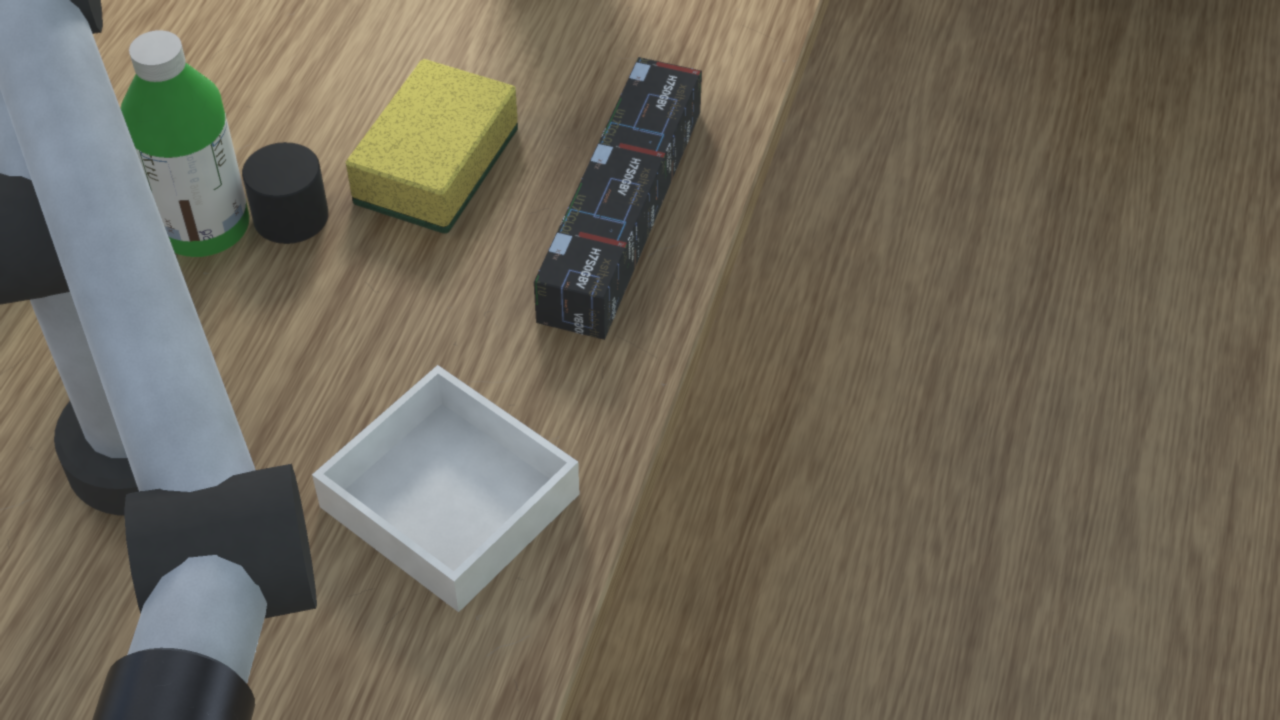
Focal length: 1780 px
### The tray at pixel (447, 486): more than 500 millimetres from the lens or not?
yep

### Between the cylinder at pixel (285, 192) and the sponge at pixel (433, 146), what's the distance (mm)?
about 100 millimetres

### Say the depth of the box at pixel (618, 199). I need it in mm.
about 1115 millimetres

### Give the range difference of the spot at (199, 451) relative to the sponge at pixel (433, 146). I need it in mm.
about -374 millimetres

